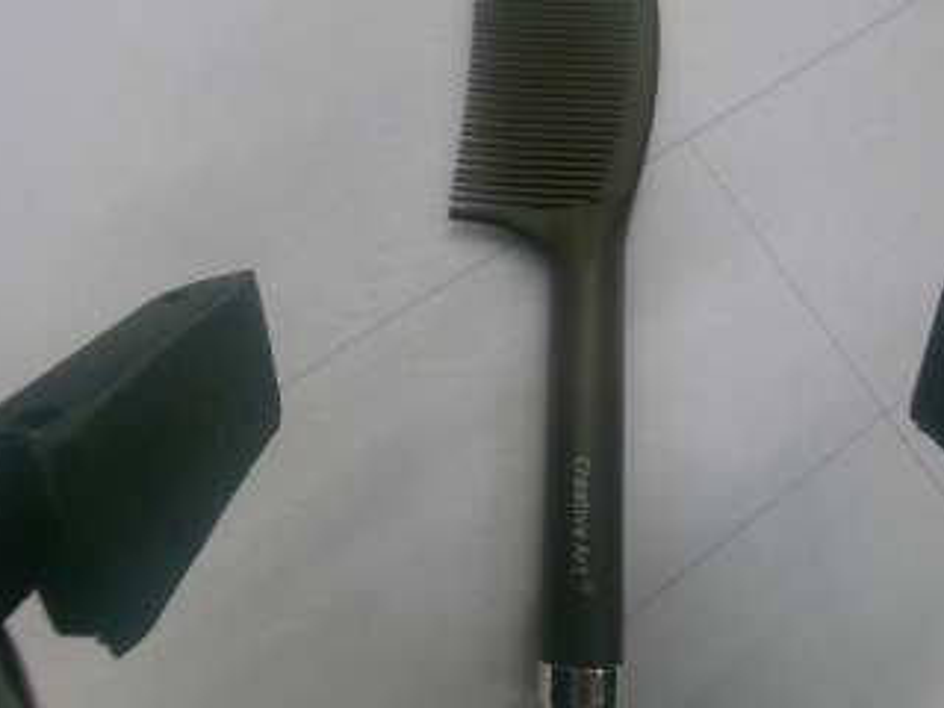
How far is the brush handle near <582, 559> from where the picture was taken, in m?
0.142 m
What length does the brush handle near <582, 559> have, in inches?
3.7 in
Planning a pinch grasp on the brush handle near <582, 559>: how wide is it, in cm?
1.7 cm
